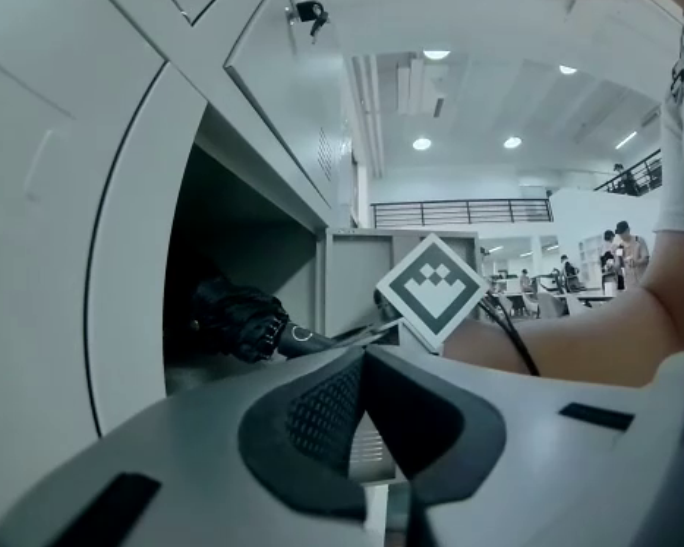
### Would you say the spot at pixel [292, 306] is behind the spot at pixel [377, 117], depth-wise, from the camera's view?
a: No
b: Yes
a

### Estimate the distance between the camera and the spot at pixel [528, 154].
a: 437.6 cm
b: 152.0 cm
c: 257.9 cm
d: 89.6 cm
a

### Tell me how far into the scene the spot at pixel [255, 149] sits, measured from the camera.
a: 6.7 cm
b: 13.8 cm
b

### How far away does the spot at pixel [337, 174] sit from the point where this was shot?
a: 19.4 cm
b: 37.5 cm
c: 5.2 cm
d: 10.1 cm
b

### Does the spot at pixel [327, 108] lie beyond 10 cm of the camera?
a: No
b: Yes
b

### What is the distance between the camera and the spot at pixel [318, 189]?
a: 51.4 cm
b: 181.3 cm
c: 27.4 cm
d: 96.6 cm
c

